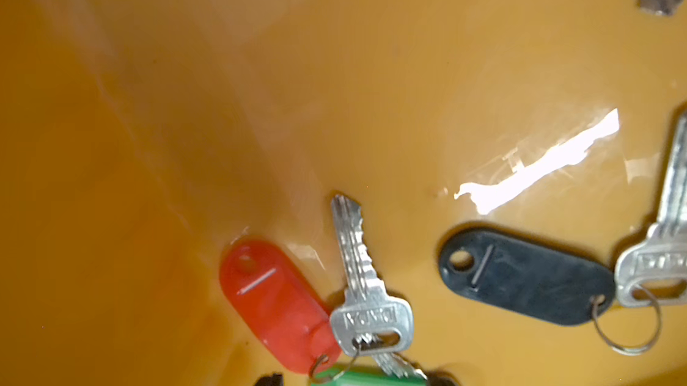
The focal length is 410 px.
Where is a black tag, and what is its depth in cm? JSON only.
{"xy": [497, 269], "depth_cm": 11.3}
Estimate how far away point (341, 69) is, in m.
0.10
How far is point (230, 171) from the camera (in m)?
0.11
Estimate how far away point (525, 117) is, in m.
0.10
